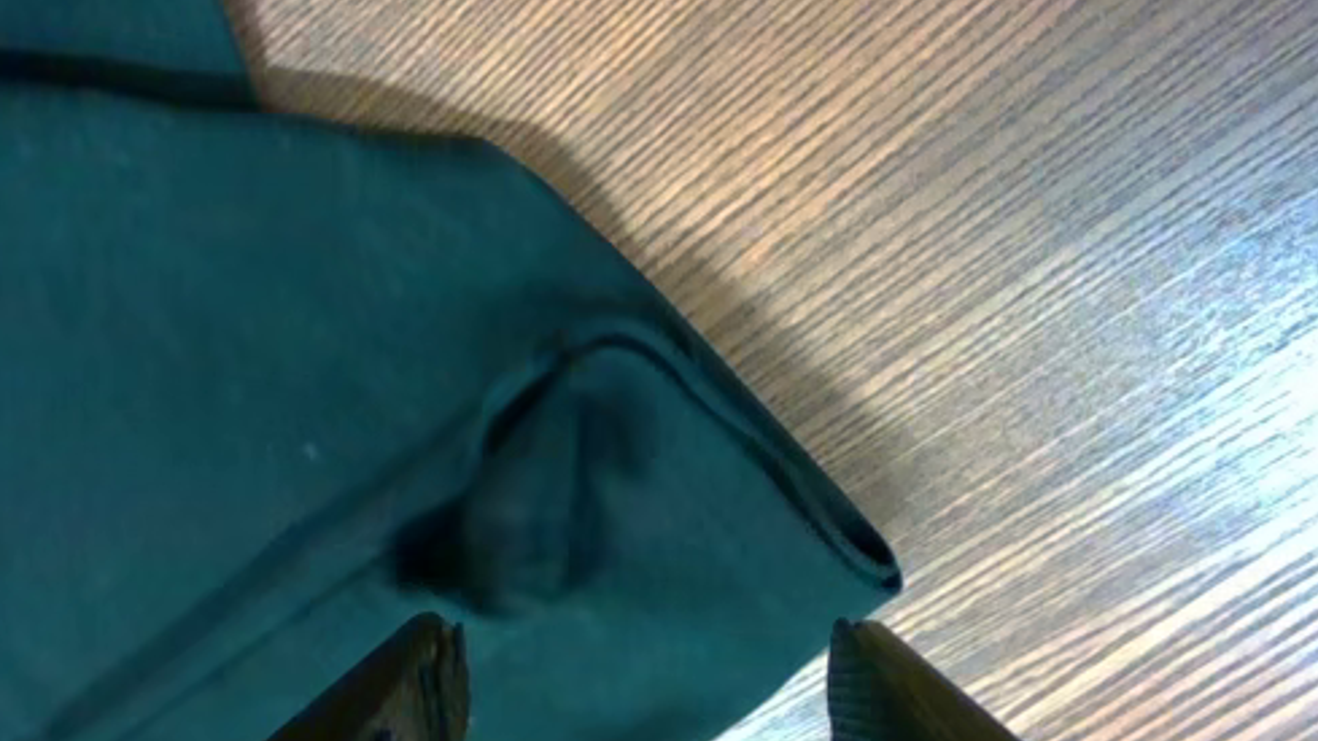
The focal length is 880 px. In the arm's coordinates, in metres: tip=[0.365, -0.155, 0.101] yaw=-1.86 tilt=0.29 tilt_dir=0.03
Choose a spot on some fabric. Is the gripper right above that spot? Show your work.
Fabric: pixel (252, 392)
Where the gripper would land: (694, 417)
Gap right in the image ≈ -0.109 m
Gap up in the image ≈ 0.002 m
Image right, in the arm's axes = (cos(yaw), sin(yaw)) = (cos(-1.86), sin(-1.86)) = (-0.285, -0.958)
Image up, in the arm's axes = (-sin(yaw), cos(yaw)) = (0.958, -0.285)
Move = gap right · image right + gap up · image up = -0.109 · (-0.285, -0.958) + 0.002 · (0.958, -0.285) = (0.033, 0.104) m
New position = tip + move = (0.365, -0.155) + (0.033, 0.104) = (0.398, -0.051) m
Distance to move = √(0.033² + 0.104²) = 0.109 m
Lined up (within 0.02 m)? 0.109 ≥ 0.02, so no
